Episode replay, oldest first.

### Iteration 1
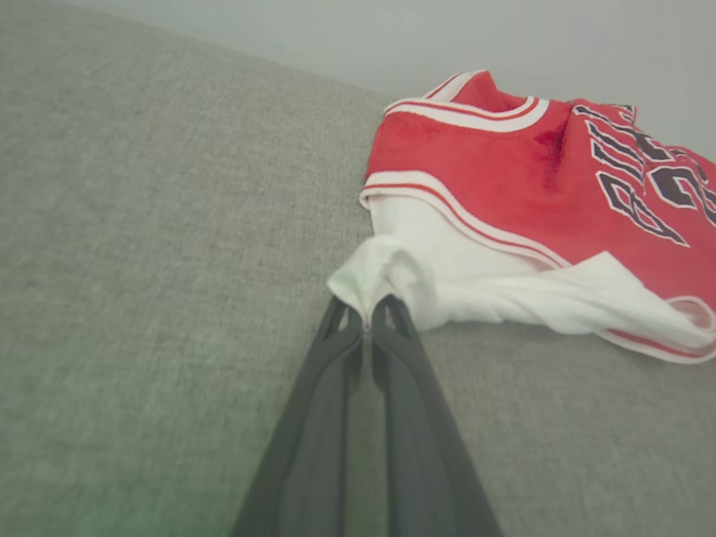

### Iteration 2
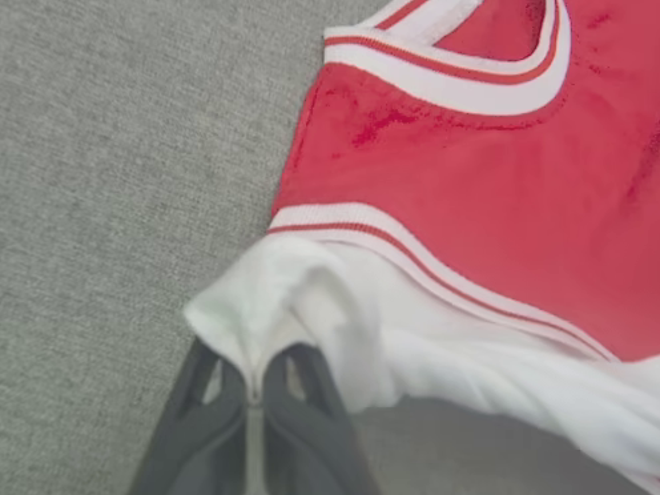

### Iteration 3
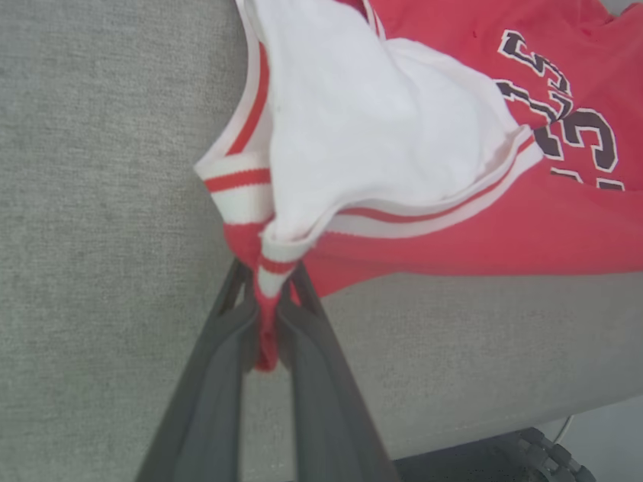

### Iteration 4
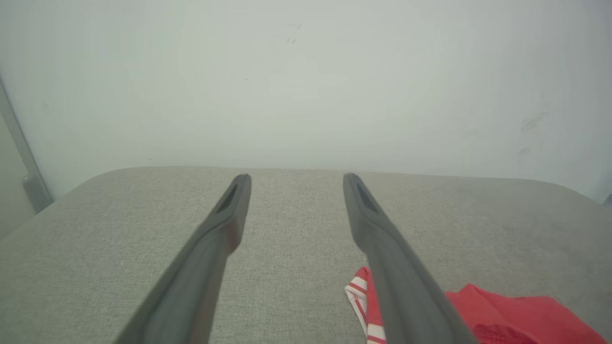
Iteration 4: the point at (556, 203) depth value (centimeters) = 43.8
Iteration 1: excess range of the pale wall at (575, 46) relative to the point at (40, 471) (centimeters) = 25.9
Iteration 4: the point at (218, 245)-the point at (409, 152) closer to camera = point at (218, 245)
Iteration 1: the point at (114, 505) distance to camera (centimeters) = 8.9
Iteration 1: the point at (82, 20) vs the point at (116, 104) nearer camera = point at (116, 104)
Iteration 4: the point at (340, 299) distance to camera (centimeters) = 23.8
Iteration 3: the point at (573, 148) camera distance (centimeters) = 25.3
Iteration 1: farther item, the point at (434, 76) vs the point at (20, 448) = point at (434, 76)
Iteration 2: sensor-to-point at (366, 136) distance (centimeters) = 21.7
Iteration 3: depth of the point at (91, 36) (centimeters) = 14.7
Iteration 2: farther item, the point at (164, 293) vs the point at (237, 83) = point at (237, 83)
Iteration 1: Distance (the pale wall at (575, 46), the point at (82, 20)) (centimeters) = 42.1
